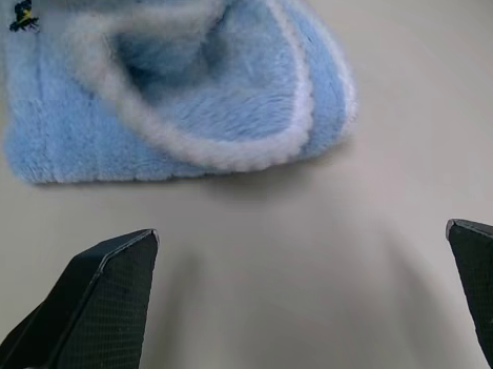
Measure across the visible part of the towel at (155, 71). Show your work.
True size ≈ 12.5 cm
Opposite edges: (3, 74), (348, 68)
Apparent size = √((348 − 3)² + (74 − 68)²) = 345 px
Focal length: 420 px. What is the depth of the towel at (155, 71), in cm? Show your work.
Depth = focal length × true size ÷ apparent size = 420 × 12.5 ÷ 345 = 15.2 cm
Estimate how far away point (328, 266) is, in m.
0.148
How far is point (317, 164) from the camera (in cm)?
17.2
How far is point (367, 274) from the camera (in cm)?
15.1
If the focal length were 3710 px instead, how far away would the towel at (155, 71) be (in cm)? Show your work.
Depth = focal length × true size ÷ apparent size = 3710 × 12.5 ÷ 345 = 134.4 cm
